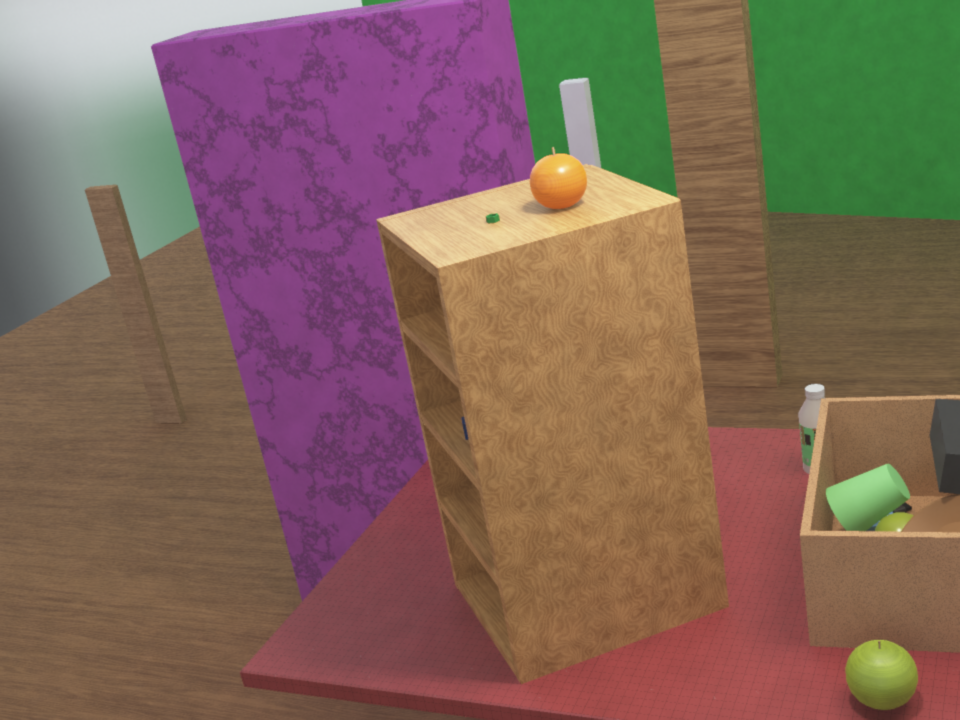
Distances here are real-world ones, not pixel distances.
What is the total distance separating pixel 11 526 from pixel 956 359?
3.066 meters

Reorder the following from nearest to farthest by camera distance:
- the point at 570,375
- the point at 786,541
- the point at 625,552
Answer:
the point at 570,375 → the point at 625,552 → the point at 786,541

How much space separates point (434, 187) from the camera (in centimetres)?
245.8

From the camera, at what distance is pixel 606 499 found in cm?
160.4

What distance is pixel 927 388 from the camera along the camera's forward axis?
3.706 metres

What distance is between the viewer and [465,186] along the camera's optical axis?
95.66 inches

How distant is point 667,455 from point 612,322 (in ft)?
0.691

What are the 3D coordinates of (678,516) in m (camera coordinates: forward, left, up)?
(1.650, -0.268, -0.211)

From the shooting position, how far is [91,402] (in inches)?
192.04

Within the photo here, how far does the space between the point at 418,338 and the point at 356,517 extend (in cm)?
134.5

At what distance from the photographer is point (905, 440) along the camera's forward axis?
1.869 metres

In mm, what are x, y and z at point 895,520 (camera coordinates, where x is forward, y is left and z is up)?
(1706, -580, -224)

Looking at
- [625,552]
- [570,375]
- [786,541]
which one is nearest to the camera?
[570,375]

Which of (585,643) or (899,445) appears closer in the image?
(585,643)

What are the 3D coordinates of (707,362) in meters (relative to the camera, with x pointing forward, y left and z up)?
(3.952, -0.735, -0.008)

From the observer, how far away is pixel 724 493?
2.019m

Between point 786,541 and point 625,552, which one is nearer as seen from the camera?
point 625,552

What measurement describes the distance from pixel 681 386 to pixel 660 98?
4.379 meters

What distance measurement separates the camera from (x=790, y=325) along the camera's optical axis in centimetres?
434.1

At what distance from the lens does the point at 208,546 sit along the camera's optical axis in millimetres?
3590

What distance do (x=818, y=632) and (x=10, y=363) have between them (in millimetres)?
4701

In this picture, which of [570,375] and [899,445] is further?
[899,445]

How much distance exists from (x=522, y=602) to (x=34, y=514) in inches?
111.88
